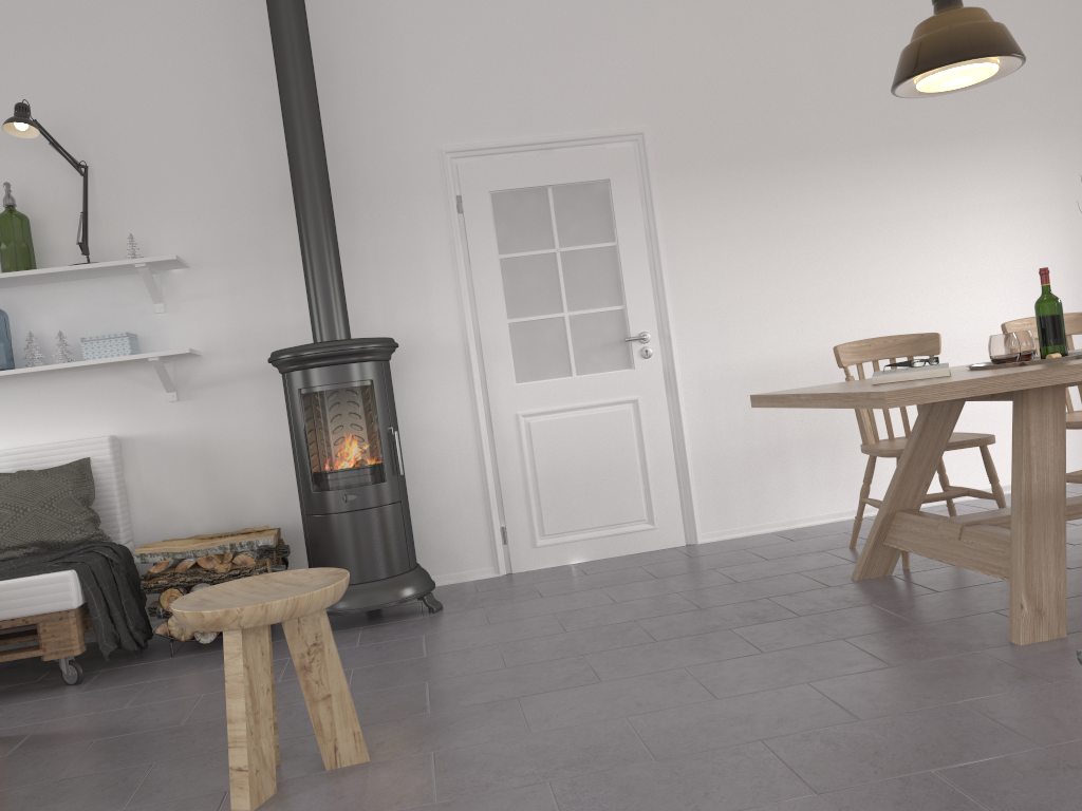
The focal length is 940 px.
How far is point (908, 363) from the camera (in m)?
3.029
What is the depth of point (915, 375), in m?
3.026
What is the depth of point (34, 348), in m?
4.102
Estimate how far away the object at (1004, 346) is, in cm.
306.6
